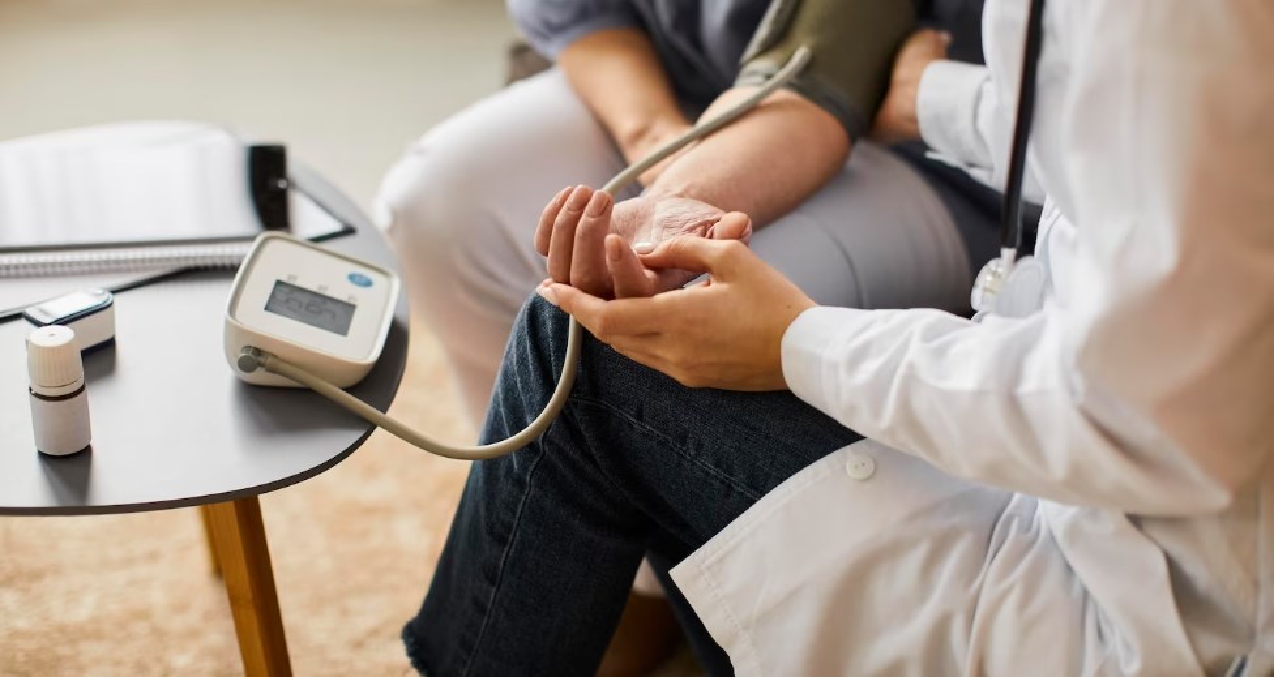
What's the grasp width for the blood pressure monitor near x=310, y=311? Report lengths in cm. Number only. 11
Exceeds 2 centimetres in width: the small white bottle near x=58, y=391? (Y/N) Y
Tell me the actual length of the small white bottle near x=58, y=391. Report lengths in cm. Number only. 8
